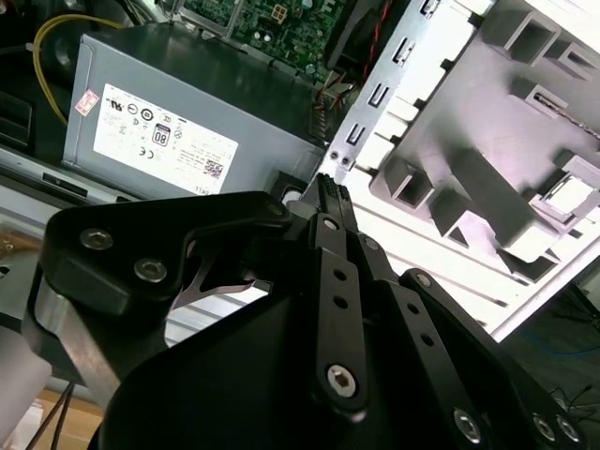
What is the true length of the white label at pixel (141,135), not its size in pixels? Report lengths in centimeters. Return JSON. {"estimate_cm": 7.7}
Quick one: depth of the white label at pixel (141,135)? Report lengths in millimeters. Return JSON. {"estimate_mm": 213}
